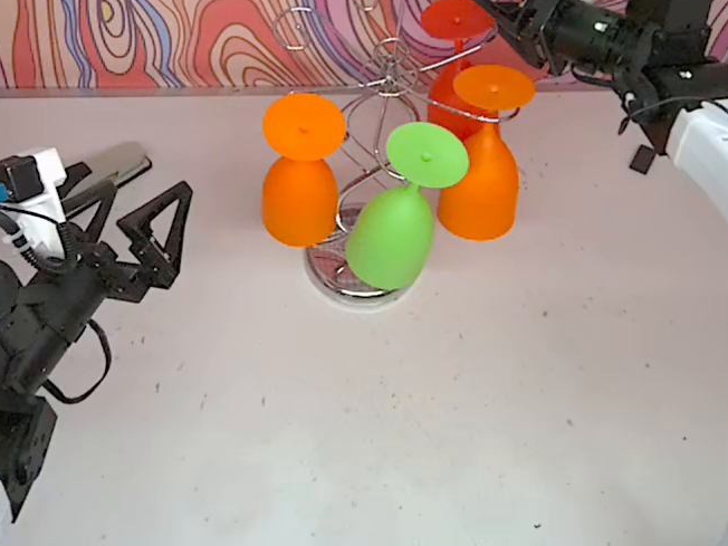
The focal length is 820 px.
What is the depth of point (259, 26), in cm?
119.3
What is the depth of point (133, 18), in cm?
118.0
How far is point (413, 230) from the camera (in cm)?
78.2
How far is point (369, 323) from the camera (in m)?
0.99
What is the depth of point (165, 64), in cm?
124.7
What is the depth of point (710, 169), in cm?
62.6
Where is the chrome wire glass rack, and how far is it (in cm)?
(366, 19), 119.9 cm
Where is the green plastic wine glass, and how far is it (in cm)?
(388, 247), 79.4 cm
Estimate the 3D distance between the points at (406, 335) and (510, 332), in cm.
12.5
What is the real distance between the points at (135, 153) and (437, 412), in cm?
53.3
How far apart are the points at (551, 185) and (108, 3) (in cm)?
67.2
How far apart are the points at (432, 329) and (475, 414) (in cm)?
12.1
